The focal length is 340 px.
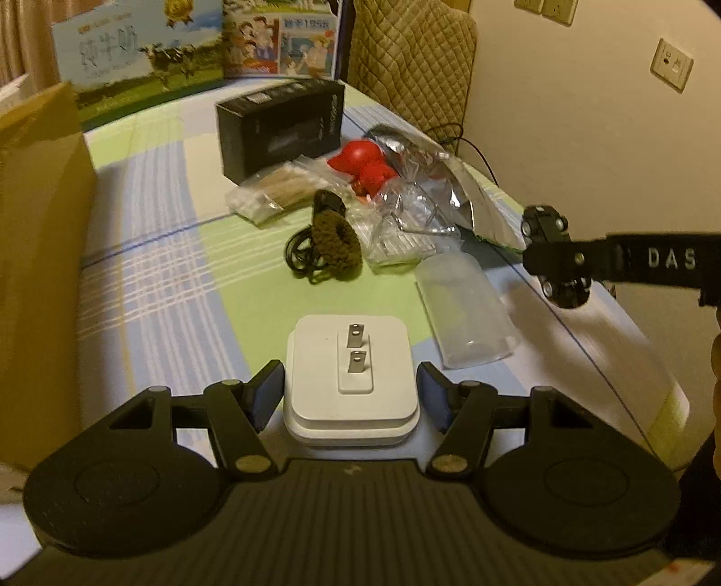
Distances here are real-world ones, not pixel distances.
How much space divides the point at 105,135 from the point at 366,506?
54.2 centimetres

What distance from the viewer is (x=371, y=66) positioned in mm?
613

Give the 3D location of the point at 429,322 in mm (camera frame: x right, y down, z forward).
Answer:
(52, 25, 223)

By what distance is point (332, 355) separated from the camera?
143 millimetres

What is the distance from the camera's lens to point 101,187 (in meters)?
0.281

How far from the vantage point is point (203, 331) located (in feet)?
0.650

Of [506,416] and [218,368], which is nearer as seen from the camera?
[506,416]

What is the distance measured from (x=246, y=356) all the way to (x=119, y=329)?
97mm

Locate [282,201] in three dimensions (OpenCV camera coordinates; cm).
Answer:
(-5.6, -6.9, 26.4)

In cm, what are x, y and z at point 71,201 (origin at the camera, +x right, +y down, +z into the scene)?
(-24.1, -7.3, 20.7)

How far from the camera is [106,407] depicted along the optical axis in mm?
153

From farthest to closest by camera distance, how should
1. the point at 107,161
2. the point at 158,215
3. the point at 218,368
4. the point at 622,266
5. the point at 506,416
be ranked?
the point at 107,161, the point at 158,215, the point at 218,368, the point at 622,266, the point at 506,416

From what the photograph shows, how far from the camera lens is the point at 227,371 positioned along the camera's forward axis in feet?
0.603

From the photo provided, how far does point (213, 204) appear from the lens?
10.91 inches

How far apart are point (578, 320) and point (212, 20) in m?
0.614

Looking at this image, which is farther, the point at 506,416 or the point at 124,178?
the point at 124,178

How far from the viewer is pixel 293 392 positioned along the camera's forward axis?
130mm

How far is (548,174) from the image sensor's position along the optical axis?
71.0cm

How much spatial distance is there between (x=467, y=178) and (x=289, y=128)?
0.166 meters

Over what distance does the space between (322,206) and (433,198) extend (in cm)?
8.9

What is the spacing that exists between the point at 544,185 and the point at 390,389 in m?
0.825

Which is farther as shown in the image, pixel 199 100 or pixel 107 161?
pixel 199 100

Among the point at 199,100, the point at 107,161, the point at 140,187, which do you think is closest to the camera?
the point at 140,187
